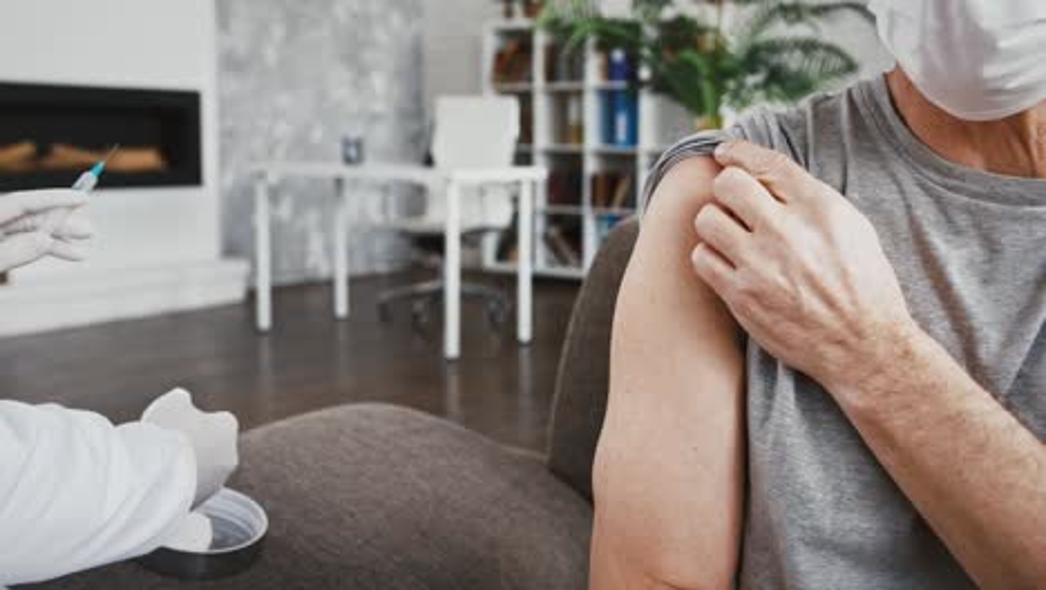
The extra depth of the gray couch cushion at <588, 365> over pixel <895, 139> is 0.34 m.
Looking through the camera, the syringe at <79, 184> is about 2.14 m away.
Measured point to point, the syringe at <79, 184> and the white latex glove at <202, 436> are 0.35 m apart.
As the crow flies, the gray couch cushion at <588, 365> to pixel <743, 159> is 0.47 m.
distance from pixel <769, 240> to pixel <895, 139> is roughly 0.20 m
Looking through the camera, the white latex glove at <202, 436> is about 2.10 m away.
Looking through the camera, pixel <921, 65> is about 1.97 m away.
